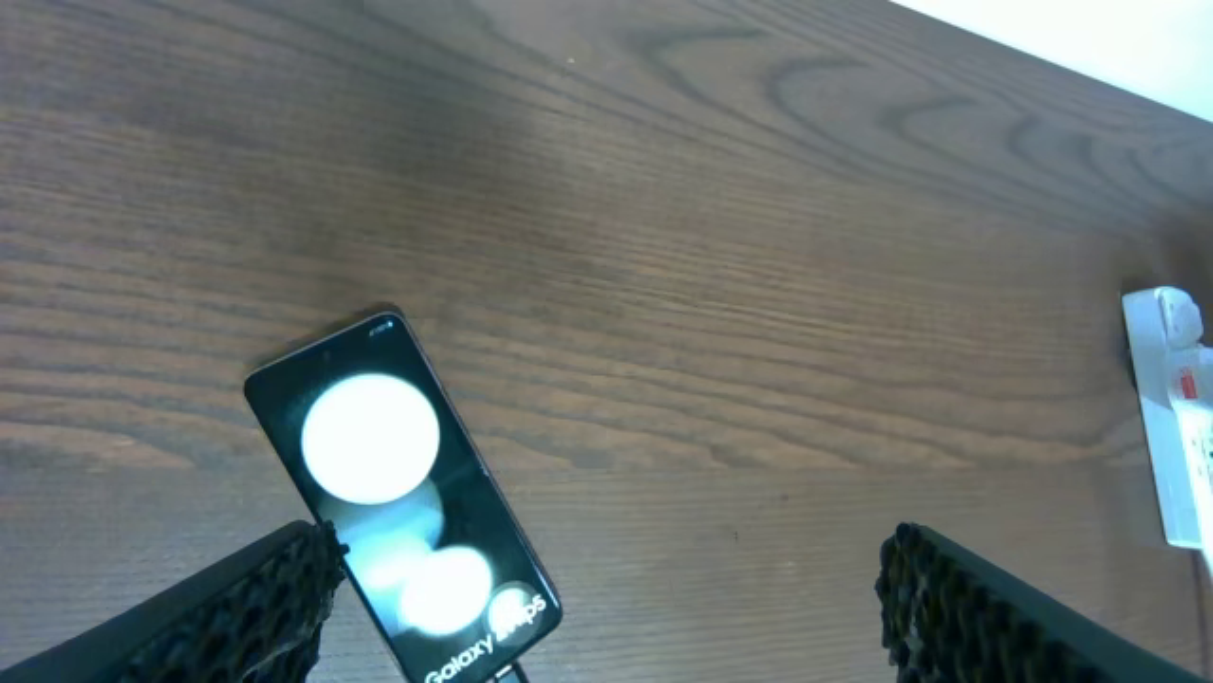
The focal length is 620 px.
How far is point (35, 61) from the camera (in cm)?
24.9
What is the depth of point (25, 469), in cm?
22.3
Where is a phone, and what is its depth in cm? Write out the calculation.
Pixel: (361, 420)
Edge pixels: (342, 540), (481, 463)
Span in the image = √((481 - 342)² + (540 - 463)²) = 159 px
True span ≈ 6.5 cm
Depth = focal length × true span / span in the image = 620 × 6.5 / 159 = 25.3 cm
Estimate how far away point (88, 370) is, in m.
0.236
